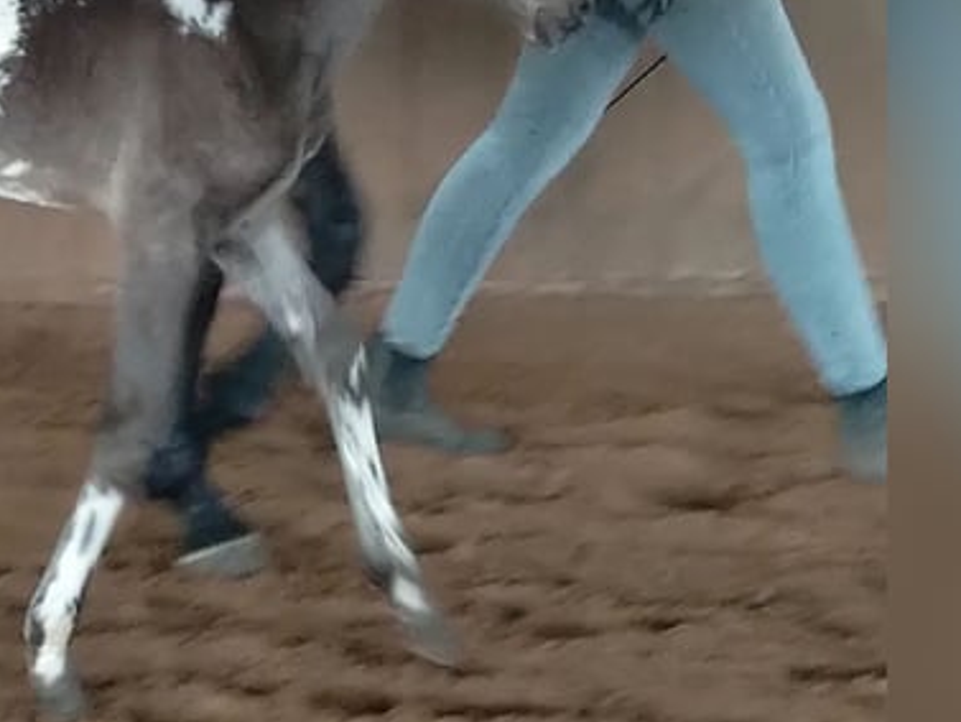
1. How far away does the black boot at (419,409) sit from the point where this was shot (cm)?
403.3 centimeters.
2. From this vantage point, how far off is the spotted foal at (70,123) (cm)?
384.9 centimeters.
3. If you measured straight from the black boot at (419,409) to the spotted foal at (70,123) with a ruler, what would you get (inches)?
25.1 inches.
